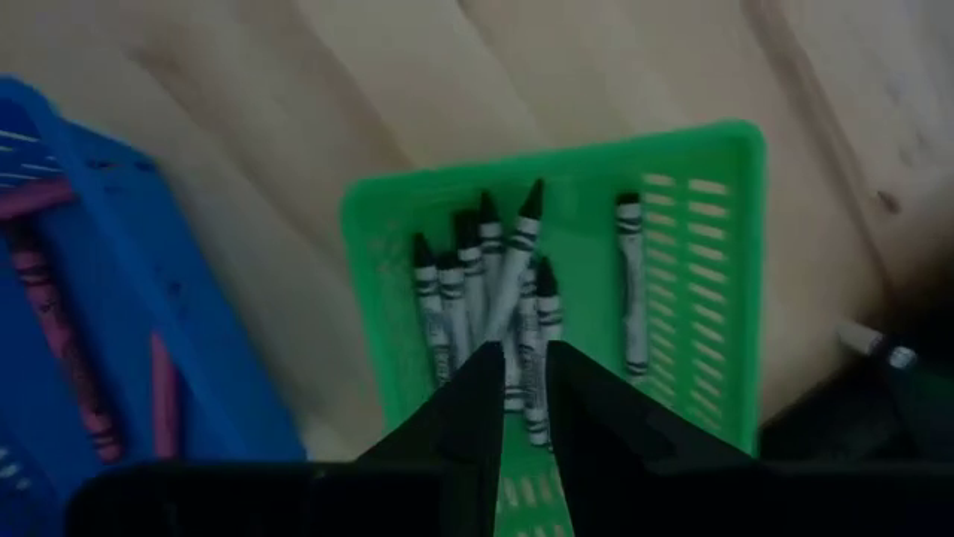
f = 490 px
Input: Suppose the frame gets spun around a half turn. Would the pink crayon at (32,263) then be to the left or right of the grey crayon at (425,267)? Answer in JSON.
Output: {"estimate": "right"}
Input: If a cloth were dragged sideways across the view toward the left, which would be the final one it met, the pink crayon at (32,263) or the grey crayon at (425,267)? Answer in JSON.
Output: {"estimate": "the pink crayon"}
